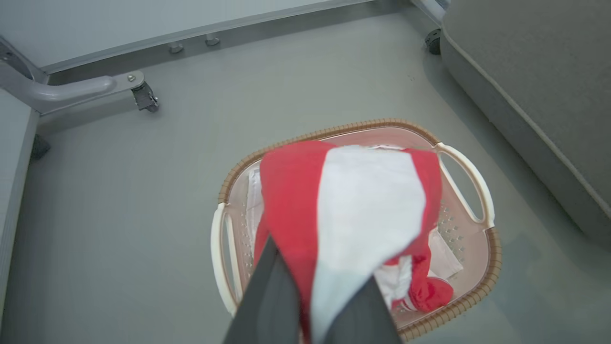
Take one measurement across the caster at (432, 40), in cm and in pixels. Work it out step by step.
Physical span ≈ 6.0 cm
Edges: (432, 30), (432, 54)
Span in the image = 54 - 30 = 24 px
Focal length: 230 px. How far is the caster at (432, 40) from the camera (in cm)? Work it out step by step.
Depth = focal length · physical span / span in the image = 230 · 6.0 / 24 = 57.5 cm
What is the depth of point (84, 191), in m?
0.431
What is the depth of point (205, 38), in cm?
63.1
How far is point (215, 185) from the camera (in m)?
0.440
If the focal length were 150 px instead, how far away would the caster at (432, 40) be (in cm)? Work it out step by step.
Depth = focal length · physical span / span in the image = 150 · 6.0 / 24 = 37.5 cm
